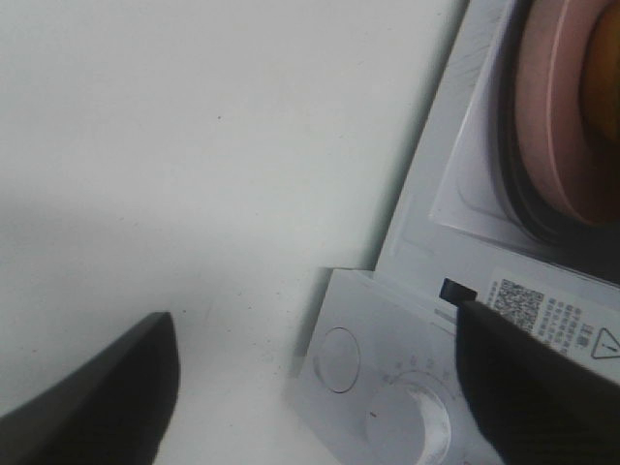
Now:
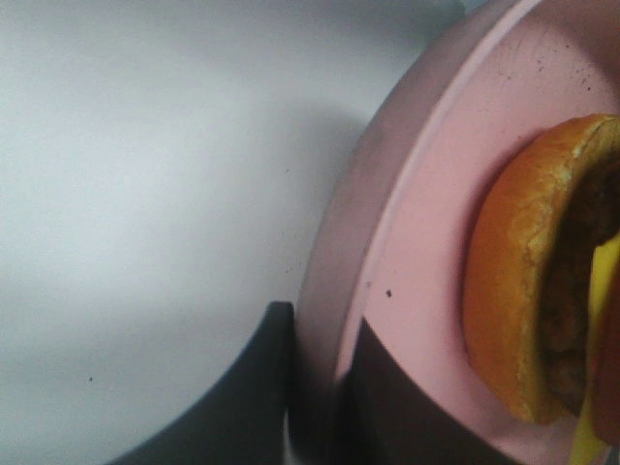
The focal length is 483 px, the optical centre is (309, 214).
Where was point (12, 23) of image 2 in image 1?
out of view
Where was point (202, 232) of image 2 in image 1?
[292, 18]
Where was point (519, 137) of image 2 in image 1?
out of view
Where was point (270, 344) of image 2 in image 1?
on the gripper
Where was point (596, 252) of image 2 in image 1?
out of view
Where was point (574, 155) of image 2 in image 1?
out of view
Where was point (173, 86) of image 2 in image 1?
out of view
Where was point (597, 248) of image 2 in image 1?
out of view
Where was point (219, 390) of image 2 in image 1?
on the gripper
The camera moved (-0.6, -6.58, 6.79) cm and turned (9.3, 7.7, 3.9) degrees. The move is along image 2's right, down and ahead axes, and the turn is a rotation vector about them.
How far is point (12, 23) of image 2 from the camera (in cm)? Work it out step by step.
Match in image 1: out of view, so can't triangulate
Estimated depth: about 14.9 cm
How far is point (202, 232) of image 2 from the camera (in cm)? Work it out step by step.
Match in image 1: (292, 18)
Lens distortion: small
Without the rotation = (292, 18) rotated by (-9.3, -7.7, -3.9) degrees = (218, 106)
Disparity in y = 106 - 232 = -126 px
Pixels from centre = 106 - 214 = -108 px
Depth = (focal length * move down - pixels from centre * move ahead) / disparity = (483 * (-6.58) - (-108) * 6.79) / (-126) = (-3178.14 - (-733.32)) / (-126) = -2444.82 / (-126) = 19.4 cm
